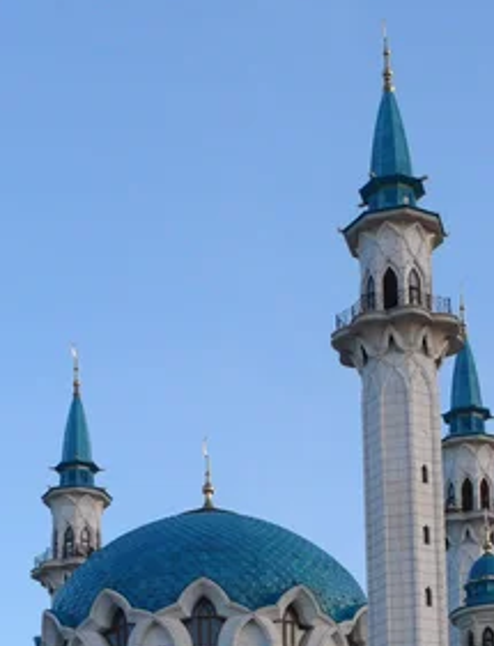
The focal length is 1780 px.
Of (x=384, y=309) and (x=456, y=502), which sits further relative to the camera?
(x=456, y=502)

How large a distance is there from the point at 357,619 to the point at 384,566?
9472mm

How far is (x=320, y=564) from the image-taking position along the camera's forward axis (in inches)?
2292

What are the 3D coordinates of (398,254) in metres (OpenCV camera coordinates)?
(4.32, -1.95, 51.38)

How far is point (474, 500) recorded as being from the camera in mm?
64385

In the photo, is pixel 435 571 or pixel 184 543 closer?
pixel 435 571

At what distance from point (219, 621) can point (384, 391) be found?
408 inches

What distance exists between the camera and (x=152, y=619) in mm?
55221

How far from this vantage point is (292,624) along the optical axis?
5615 cm

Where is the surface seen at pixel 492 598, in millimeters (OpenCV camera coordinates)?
(8400, 9412, 60790)

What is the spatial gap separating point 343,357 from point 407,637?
9.37m

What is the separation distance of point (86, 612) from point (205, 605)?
429 cm

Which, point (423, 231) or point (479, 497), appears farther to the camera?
point (479, 497)

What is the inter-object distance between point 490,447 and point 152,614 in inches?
643

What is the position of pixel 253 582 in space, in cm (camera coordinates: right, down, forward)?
(23, 819, 5598)

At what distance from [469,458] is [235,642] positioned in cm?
1426

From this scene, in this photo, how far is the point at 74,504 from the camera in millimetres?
69772

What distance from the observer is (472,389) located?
220 ft

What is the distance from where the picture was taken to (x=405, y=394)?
49660mm

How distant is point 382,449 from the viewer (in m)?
49.2

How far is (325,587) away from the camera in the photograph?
57085 mm
